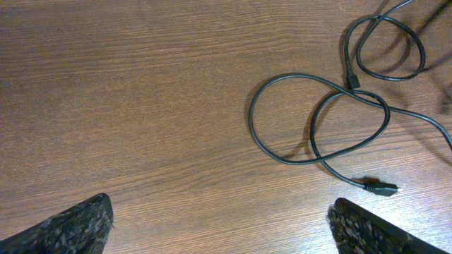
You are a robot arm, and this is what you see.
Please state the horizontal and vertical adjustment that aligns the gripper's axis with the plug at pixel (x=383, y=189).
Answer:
Right: 22.2cm and down: 14.7cm.
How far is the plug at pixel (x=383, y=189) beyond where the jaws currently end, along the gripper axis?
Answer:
17.9cm.
